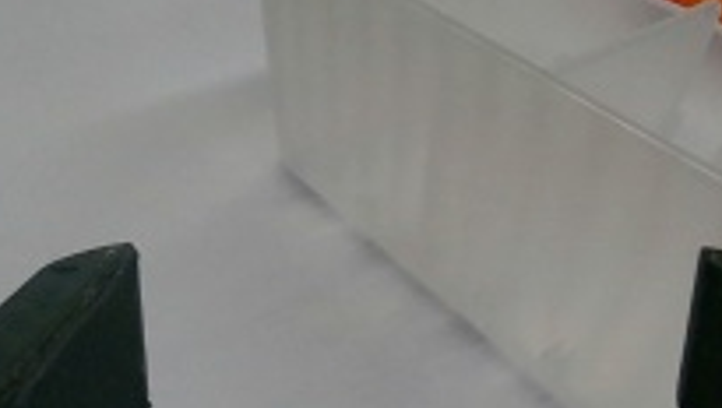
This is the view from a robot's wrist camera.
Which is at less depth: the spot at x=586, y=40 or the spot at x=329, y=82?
the spot at x=329, y=82

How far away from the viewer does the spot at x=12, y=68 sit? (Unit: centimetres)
31.9 cm

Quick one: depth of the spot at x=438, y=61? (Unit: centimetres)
18.4 cm

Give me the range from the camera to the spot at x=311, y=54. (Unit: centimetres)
22.8 cm

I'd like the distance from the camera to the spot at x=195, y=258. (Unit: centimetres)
24.2 cm

